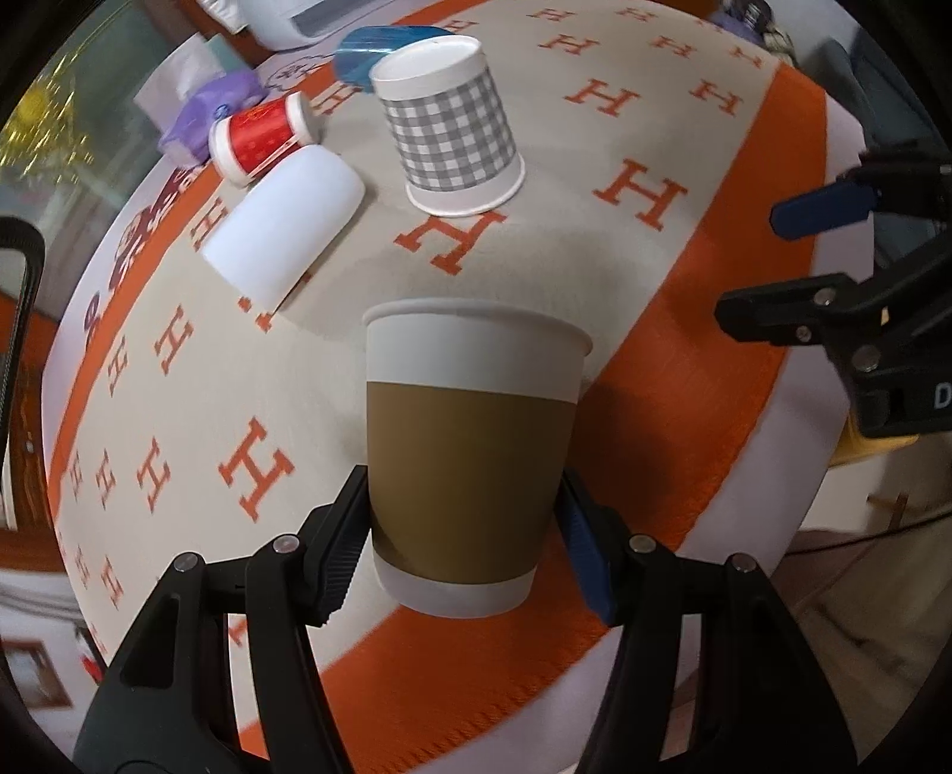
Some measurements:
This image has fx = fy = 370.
> Turning the picture 90 degrees clockwise into portrait, which half would hold the red cup at <246, 143>, the bottom or top?
[A] bottom
[B] top
B
> If the brown-sleeved paper cup at <470, 385>'s image x-coordinate (increasing rightward) were mistakenly reported using the red cup at <246, 143>'s, would the value be too small or too large?
[A] too small
[B] too large
A
> Adding atmospheric haze in post, where far objects fade toward gray, which of the red cup at <246, 143> or the brown-sleeved paper cup at <470, 385> would fade more toward gray?
[A] the brown-sleeved paper cup
[B] the red cup
B
